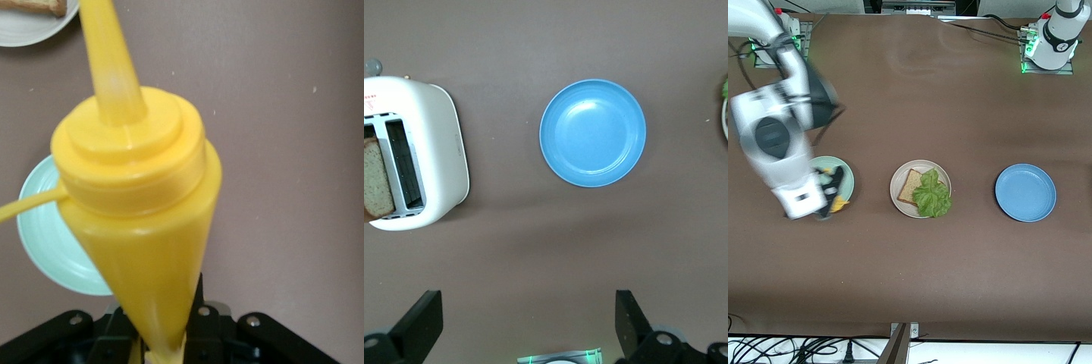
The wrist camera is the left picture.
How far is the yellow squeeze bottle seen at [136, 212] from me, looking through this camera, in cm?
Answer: 7.1 centimetres
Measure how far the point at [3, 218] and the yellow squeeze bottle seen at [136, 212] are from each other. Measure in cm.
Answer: 23.1 centimetres
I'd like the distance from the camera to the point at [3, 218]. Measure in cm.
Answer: 25.3 centimetres
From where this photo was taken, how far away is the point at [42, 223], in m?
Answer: 0.391 metres
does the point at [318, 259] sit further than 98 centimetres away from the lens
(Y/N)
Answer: N
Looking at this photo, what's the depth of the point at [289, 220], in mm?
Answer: 386 millimetres
